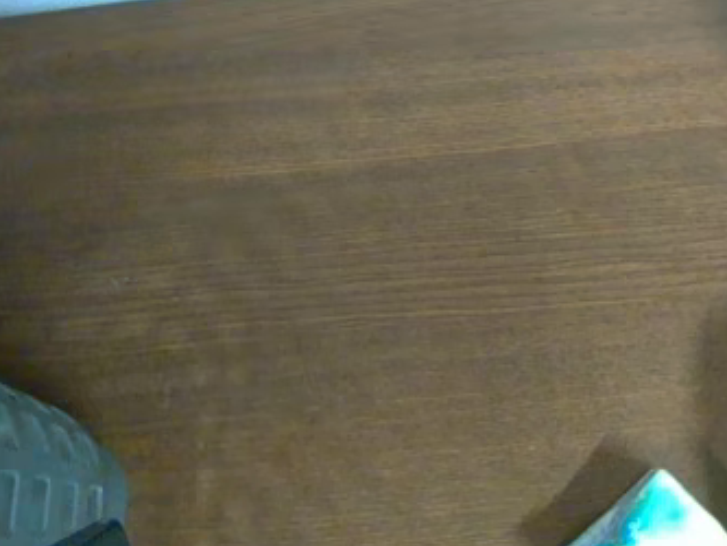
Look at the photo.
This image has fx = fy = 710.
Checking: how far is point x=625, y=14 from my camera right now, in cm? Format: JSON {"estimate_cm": 44.9}
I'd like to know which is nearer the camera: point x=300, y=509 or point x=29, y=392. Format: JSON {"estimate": "point x=300, y=509"}
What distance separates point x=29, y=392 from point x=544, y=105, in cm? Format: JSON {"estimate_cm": 35.6}
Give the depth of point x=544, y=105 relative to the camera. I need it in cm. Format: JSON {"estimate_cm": 44.0}
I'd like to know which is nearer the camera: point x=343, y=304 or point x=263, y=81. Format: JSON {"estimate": "point x=343, y=304"}
